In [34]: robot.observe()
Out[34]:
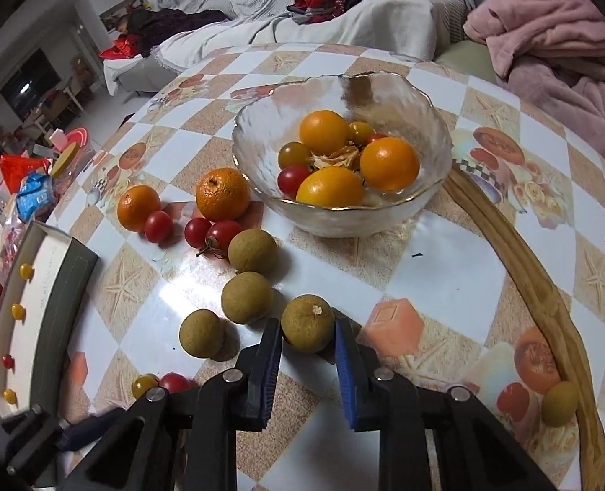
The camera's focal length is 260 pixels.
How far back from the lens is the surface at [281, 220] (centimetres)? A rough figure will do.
16 cm.
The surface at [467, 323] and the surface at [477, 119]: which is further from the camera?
The surface at [477, 119].
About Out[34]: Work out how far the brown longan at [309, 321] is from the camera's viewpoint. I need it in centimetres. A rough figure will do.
11 cm.
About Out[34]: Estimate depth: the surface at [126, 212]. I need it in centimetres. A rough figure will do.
16 cm.
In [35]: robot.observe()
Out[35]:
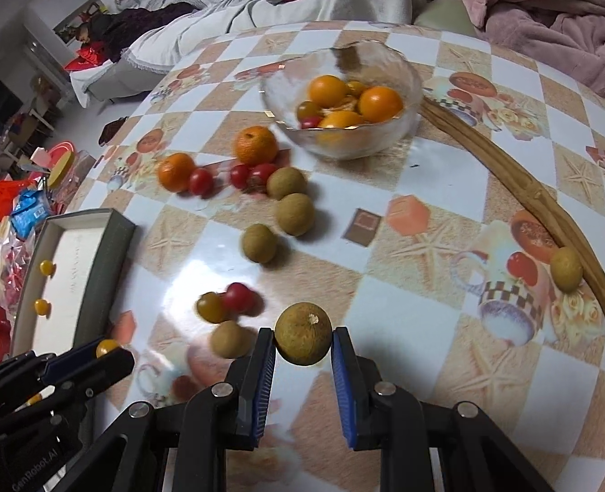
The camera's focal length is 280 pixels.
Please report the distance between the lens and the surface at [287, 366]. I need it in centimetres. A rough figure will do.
16 cm.
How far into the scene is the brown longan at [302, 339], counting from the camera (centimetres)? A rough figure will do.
11 cm.
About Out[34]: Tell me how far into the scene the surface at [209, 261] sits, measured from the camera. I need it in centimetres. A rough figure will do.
16 cm.
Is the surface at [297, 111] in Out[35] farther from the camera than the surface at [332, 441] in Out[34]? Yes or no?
Yes.
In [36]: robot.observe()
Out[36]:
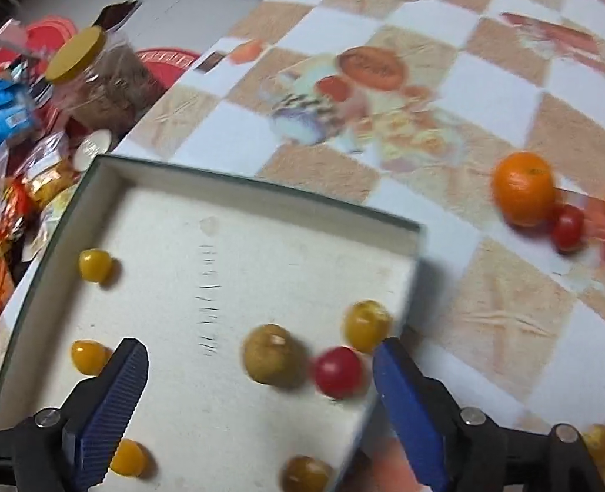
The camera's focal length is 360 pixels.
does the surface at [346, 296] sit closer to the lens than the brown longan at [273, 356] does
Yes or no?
No.
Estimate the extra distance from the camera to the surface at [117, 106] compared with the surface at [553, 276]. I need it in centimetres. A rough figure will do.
29 cm.
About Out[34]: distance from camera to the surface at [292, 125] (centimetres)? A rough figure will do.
18 cm.
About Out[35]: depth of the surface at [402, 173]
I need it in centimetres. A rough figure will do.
19 cm.
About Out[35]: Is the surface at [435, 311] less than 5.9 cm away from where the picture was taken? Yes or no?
No.
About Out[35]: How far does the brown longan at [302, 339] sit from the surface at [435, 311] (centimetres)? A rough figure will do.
9 cm.
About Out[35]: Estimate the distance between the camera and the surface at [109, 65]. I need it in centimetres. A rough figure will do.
130 cm.
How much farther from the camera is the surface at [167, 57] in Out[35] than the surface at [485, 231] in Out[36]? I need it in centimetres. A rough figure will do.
79 cm.
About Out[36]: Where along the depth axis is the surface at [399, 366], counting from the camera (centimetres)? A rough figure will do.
9 cm.
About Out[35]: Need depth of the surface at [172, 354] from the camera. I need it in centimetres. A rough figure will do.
18 cm.
